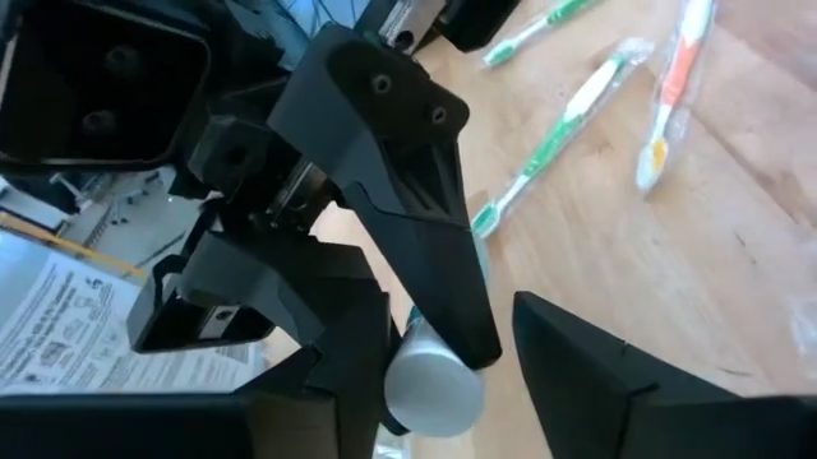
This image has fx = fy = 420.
forward end effector travel left to the green toothbrush at (x=580, y=107)	22.1 cm
the green toothbrush at (x=580, y=107) offset left or right of the fingertips	11.3 cm to the right
